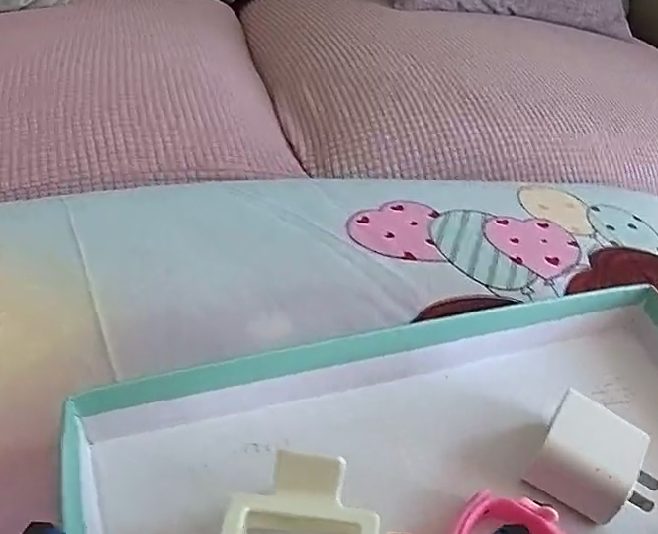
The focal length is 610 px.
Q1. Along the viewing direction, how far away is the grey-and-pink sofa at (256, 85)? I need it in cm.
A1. Around 57.4 cm.

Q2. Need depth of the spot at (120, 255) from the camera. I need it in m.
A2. It's roughly 0.308 m from the lens.

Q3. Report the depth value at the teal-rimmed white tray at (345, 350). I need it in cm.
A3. 24.3 cm, roughly.

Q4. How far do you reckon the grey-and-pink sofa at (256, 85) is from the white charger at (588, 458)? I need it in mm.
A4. roughly 471 mm

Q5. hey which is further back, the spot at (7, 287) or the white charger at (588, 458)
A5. Looks like the spot at (7, 287).

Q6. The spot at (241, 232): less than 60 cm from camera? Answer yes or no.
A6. yes

